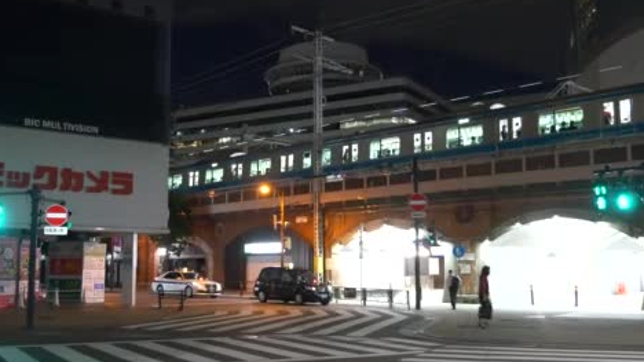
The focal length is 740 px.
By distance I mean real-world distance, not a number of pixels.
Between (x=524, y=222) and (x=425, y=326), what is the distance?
1537 centimetres

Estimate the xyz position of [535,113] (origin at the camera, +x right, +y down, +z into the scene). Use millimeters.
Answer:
(11498, -3626, 40221)

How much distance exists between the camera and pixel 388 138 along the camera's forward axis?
4732 centimetres

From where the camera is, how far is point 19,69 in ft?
96.9

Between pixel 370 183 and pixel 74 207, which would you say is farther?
pixel 370 183

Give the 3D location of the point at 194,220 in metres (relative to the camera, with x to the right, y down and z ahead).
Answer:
(-10.33, 3.24, 60.09)

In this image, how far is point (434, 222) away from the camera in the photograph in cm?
4185

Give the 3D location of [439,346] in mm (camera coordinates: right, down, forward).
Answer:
(3024, 4247, 19230)

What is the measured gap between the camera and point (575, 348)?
18295 millimetres

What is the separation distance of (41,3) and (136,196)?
9035 mm

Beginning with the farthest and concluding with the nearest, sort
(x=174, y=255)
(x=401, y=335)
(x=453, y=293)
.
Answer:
(x=174, y=255) → (x=453, y=293) → (x=401, y=335)

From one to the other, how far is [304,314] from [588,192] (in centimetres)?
1533

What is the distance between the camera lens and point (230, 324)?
24954mm

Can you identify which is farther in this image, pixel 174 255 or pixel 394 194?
pixel 174 255

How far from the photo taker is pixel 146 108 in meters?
32.8

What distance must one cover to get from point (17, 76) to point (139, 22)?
634 cm

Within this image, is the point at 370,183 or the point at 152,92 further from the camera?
the point at 370,183

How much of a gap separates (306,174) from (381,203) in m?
7.32

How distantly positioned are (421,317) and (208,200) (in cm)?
3307

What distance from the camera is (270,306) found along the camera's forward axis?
118 feet

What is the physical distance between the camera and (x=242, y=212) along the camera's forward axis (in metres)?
55.7

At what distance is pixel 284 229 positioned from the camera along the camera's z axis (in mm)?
47480

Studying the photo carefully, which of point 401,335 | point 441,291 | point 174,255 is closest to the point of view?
point 401,335
